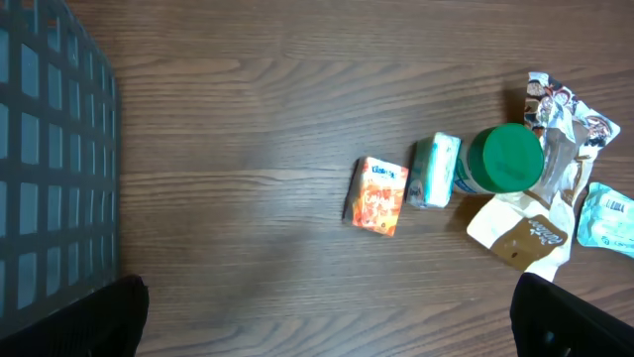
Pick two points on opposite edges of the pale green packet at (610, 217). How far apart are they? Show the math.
True span ~ 6.9 cm
Opposite edges: (604, 247), (617, 192)
Apparent span = sqrt((617 - 604)**2 + (247 - 192)**2) = 57 px
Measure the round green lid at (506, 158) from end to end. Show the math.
True span ~ 7.0 cm
Opposite edges: (469, 158), (543, 158)
Apparent span = 543 - 469 = 74 px
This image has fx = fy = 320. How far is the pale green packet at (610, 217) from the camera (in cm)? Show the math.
Distance from the camera = focal length * true span / apparent span = 320 * 6.9 / 57 = 38.7 cm
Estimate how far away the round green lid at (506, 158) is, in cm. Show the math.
Distance from the camera = focal length * true span / apparent span = 320 * 7.0 / 74 = 30.3 cm
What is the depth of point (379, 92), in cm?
37.5
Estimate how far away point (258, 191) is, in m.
0.346
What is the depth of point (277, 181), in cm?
34.9
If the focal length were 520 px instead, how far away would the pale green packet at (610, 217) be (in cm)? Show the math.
Distance from the camera = focal length * true span / apparent span = 520 * 6.9 / 57 = 62.9 cm
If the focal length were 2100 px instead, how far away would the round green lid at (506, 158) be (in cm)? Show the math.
Distance from the camera = focal length * true span / apparent span = 2100 * 7.0 / 74 = 198.6 cm
